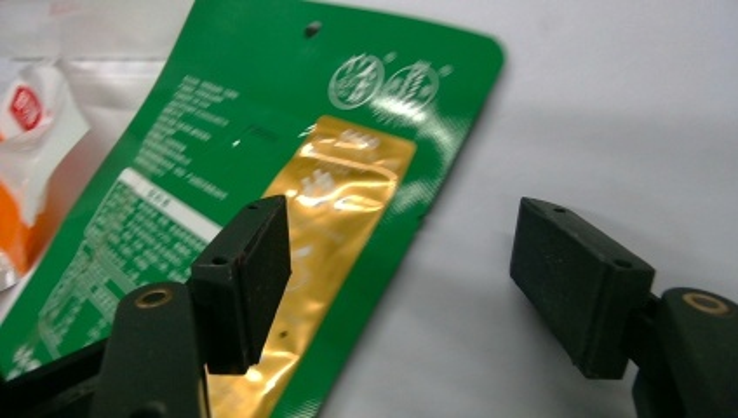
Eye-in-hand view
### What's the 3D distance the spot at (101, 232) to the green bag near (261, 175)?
Estimated: 83 mm.

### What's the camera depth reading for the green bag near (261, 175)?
Roughly 141 mm from the viewpoint.

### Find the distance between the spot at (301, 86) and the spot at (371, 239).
Estimated: 71 mm.

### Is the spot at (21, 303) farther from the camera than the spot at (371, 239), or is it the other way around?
The spot at (21, 303) is more distant.

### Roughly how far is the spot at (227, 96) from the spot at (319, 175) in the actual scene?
That's roughly 67 mm.

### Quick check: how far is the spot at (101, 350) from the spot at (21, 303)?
Roughly 165 mm in a straight line.

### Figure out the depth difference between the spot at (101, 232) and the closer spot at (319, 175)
Estimated 31 mm.

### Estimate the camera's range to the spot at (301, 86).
Somewhere near 150 mm.

